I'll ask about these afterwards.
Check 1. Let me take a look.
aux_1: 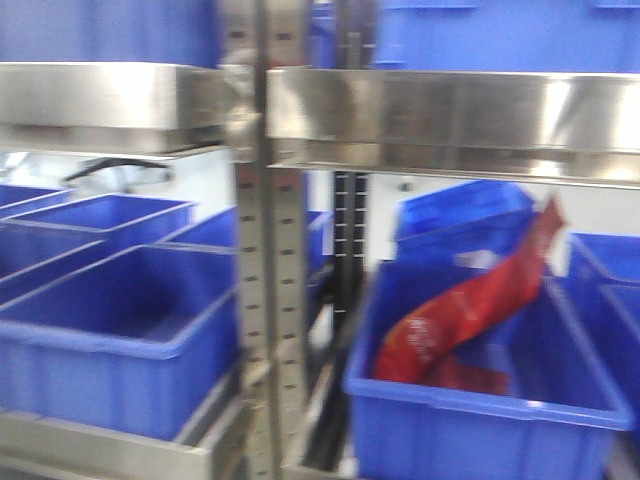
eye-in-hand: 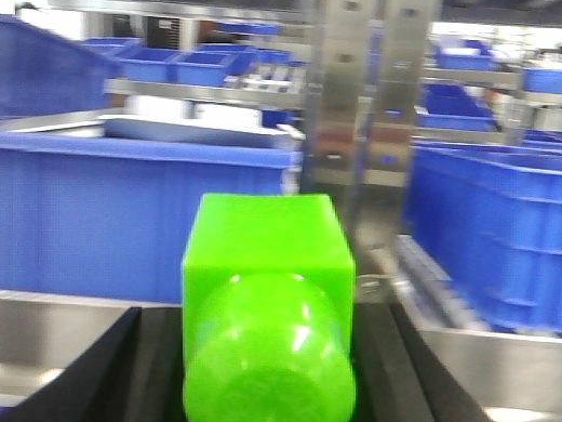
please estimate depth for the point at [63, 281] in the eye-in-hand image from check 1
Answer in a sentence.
The point at [63, 281] in the eye-in-hand image from check 1 appears at a camera distance of 50.6 centimeters.

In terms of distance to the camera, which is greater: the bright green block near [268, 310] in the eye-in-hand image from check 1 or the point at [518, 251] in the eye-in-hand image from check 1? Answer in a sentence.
As for the bright green block near [268, 310] in the eye-in-hand image from check 1 and the point at [518, 251] in the eye-in-hand image from check 1, the farther away is the point at [518, 251] in the eye-in-hand image from check 1.

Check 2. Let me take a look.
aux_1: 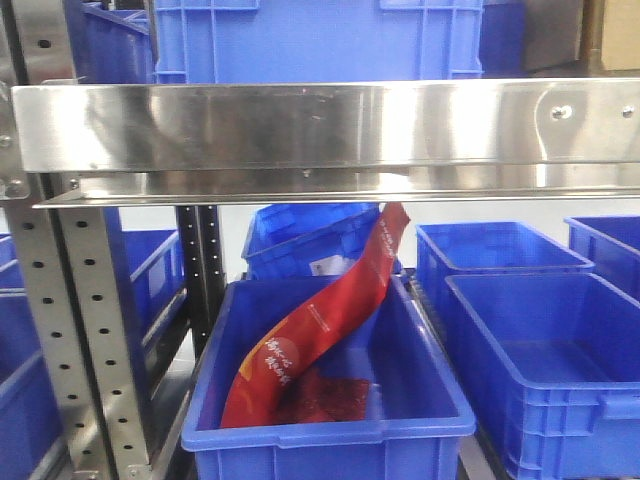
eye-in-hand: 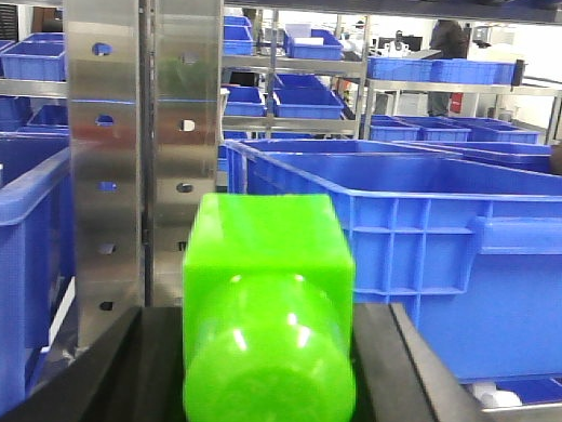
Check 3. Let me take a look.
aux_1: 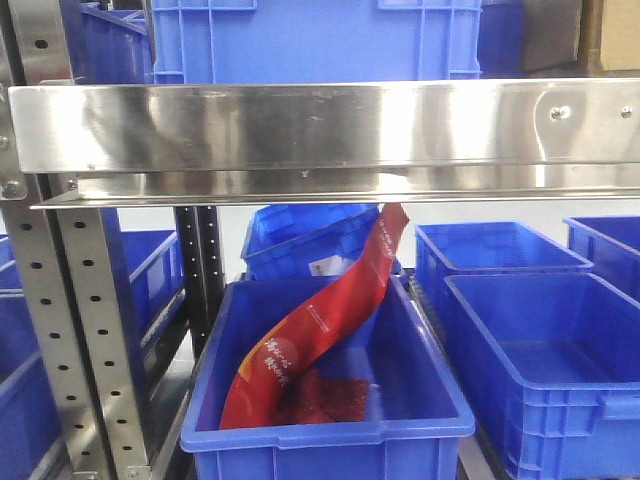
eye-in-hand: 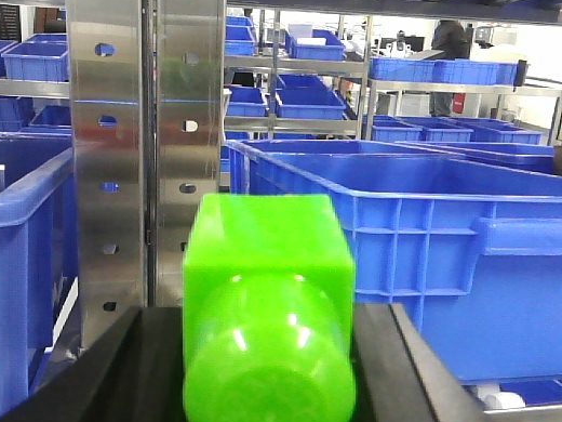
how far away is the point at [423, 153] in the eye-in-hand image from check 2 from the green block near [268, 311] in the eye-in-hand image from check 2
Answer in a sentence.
The segment joining the green block near [268, 311] in the eye-in-hand image from check 2 and the point at [423, 153] in the eye-in-hand image from check 2 has a length of 83.4 centimeters.

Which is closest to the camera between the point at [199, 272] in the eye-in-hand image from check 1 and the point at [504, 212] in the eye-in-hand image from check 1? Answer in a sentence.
Between the point at [199, 272] in the eye-in-hand image from check 1 and the point at [504, 212] in the eye-in-hand image from check 1, the one more in the foreground is the point at [199, 272] in the eye-in-hand image from check 1.

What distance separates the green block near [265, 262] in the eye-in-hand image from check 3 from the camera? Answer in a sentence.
The camera depth at the green block near [265, 262] in the eye-in-hand image from check 3 is 9.1 centimeters.

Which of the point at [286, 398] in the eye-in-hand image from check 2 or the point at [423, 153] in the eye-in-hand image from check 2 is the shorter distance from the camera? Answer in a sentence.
When the point at [286, 398] in the eye-in-hand image from check 2 and the point at [423, 153] in the eye-in-hand image from check 2 are compared by distance to the camera, the closer is the point at [286, 398] in the eye-in-hand image from check 2.

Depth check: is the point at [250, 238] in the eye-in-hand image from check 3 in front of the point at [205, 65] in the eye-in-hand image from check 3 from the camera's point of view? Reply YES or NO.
YES

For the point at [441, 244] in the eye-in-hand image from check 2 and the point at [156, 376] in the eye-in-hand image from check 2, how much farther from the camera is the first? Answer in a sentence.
Relative to the camera, the point at [441, 244] in the eye-in-hand image from check 2 is deeper than the point at [156, 376] in the eye-in-hand image from check 2 by 32.7 centimeters.

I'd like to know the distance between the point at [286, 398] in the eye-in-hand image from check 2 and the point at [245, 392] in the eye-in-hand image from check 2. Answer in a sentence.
The distance separating the point at [286, 398] in the eye-in-hand image from check 2 and the point at [245, 392] in the eye-in-hand image from check 2 is roughly 0.6 centimeters.

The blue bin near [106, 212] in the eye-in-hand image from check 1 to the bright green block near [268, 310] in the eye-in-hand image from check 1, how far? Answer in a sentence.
As the crow flies, the blue bin near [106, 212] in the eye-in-hand image from check 1 to the bright green block near [268, 310] in the eye-in-hand image from check 1 is 43.2 centimeters.

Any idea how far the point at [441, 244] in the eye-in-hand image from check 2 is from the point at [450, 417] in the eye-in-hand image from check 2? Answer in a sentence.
As the crow flies, the point at [441, 244] in the eye-in-hand image from check 2 to the point at [450, 417] in the eye-in-hand image from check 2 is 35.6 centimeters.

